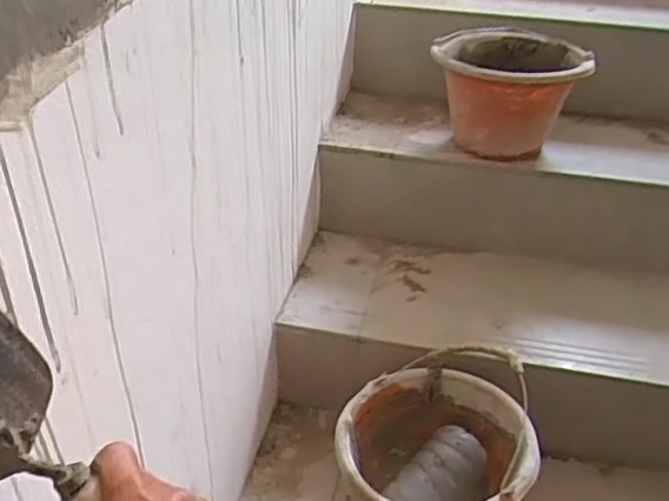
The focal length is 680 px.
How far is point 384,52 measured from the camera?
4.501 ft

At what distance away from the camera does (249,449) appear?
3.371 ft

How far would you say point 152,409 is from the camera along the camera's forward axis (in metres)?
0.644

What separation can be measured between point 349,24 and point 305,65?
0.913 feet

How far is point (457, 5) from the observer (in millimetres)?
1307

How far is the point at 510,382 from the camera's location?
91.0 cm

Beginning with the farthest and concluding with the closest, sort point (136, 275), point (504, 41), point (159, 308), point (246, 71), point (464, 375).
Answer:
point (504, 41)
point (464, 375)
point (246, 71)
point (159, 308)
point (136, 275)

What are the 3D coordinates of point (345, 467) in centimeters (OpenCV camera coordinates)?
(1.4, 27.3, 85.7)

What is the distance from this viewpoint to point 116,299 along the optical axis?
54.2 centimetres

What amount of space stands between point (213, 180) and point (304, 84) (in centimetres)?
35.5

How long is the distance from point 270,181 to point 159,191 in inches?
12.99

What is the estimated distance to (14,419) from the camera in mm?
384

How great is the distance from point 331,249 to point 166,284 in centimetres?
60.4

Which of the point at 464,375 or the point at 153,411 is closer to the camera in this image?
the point at 153,411

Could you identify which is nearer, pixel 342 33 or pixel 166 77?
pixel 166 77

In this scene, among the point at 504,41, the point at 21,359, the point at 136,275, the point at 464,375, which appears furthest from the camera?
the point at 504,41

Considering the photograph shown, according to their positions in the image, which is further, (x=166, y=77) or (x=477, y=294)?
(x=477, y=294)

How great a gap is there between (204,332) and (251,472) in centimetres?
37.7

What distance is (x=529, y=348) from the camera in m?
1.010

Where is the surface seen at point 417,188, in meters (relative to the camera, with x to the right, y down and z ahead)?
(0.165, -0.123, 1.353)

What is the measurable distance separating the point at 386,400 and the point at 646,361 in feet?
1.292

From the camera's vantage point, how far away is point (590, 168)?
1275mm

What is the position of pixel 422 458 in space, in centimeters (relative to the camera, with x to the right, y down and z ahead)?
(12.0, 28.5, 93.4)
